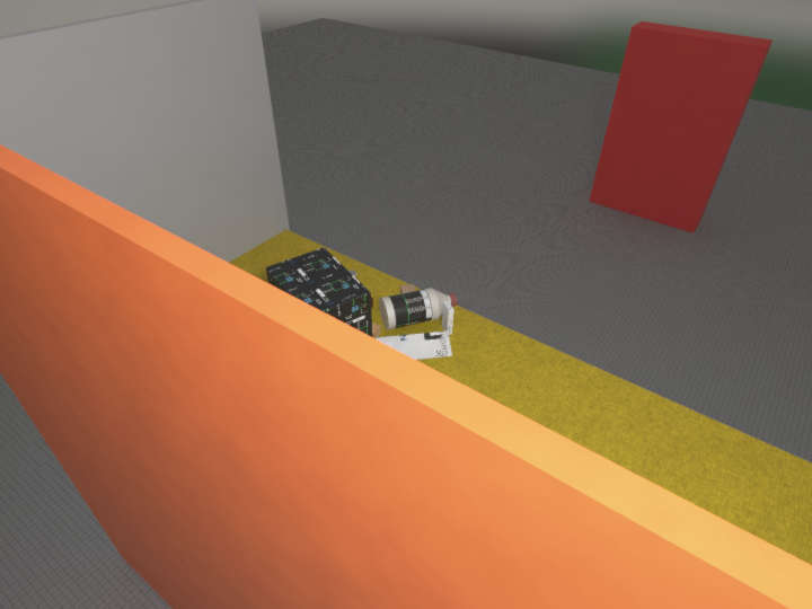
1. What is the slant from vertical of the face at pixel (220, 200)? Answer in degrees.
0°
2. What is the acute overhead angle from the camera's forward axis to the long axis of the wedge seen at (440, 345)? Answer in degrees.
81°
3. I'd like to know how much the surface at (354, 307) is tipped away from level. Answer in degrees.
90°
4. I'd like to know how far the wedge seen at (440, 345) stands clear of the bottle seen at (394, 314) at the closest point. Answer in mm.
27 mm
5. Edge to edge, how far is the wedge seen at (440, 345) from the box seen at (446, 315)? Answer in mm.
14 mm
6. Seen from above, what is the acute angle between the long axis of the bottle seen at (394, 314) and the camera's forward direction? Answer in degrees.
71°
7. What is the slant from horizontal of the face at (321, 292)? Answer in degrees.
0°
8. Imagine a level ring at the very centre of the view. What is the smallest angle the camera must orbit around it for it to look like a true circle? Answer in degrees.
51°
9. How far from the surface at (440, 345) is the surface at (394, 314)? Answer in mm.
114 mm
